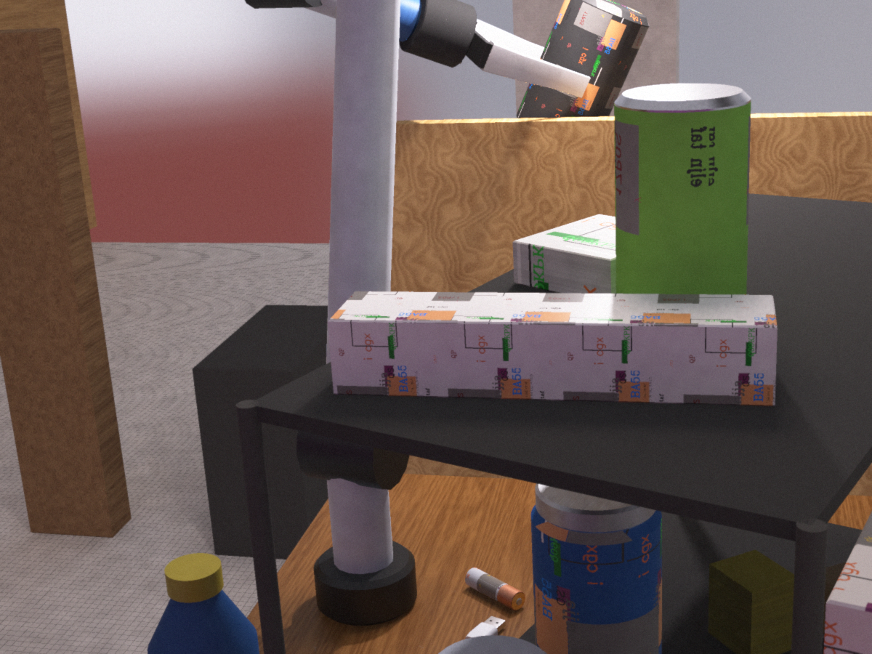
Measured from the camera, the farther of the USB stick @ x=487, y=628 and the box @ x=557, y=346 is the USB stick.
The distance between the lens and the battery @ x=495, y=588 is 90.7 cm.
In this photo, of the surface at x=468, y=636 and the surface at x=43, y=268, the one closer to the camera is the surface at x=468, y=636.
